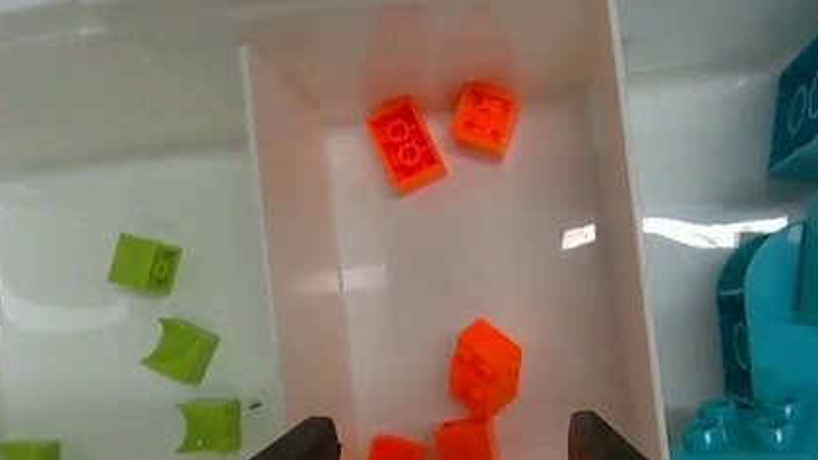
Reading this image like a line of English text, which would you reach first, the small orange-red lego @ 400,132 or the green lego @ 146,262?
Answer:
the green lego
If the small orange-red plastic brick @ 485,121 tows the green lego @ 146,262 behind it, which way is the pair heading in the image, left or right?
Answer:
right
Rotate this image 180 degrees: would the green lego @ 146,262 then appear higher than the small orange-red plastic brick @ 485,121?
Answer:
yes
